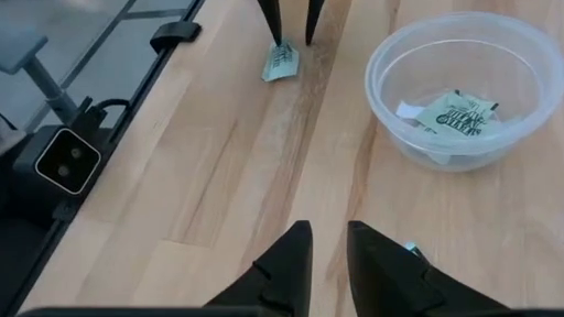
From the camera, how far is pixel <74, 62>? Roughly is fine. 210 cm
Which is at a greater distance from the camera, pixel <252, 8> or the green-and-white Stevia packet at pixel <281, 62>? pixel <252, 8>
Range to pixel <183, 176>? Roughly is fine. 29 cm
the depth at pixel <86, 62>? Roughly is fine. 206 cm
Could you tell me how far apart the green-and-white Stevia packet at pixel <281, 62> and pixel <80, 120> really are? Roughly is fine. 18 cm
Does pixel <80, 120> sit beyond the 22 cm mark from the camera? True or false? true
